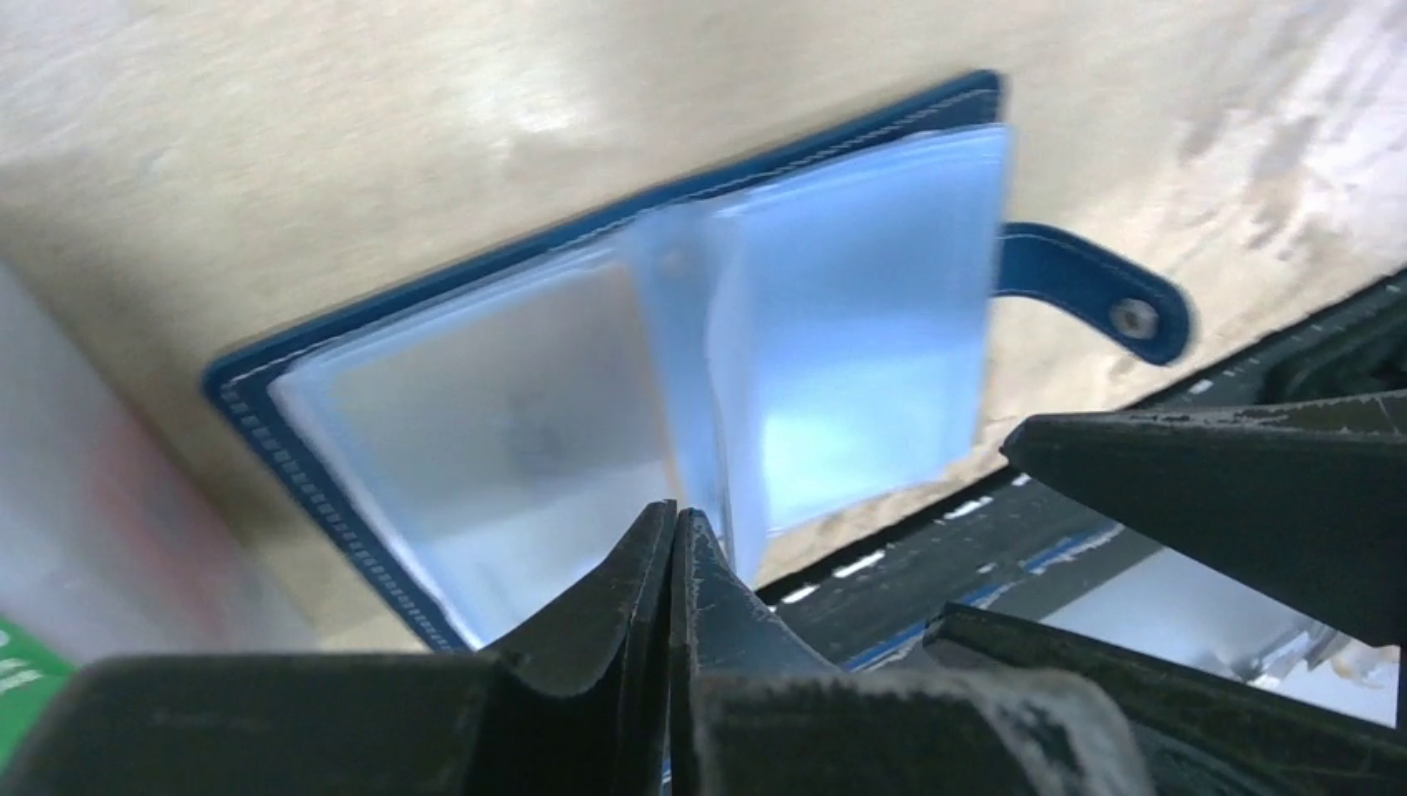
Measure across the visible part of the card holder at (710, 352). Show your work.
Actual size ≈ 17.6 cm
Edge pixels: (324, 528), (1075, 239)
Size in pixels = √((1075 - 324)² + (528 - 239)²) = 805 px
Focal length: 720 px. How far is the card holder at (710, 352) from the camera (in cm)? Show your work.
Depth = focal length × actual size / size in pixels = 720 × 17.6 / 805 = 15.7 cm
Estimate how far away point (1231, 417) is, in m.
0.12
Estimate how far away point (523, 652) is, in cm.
7.5
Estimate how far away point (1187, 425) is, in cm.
11.7
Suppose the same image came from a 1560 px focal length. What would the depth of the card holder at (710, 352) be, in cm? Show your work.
Depth = focal length × actual size / size in pixels = 1560 × 17.6 / 805 = 34.1 cm
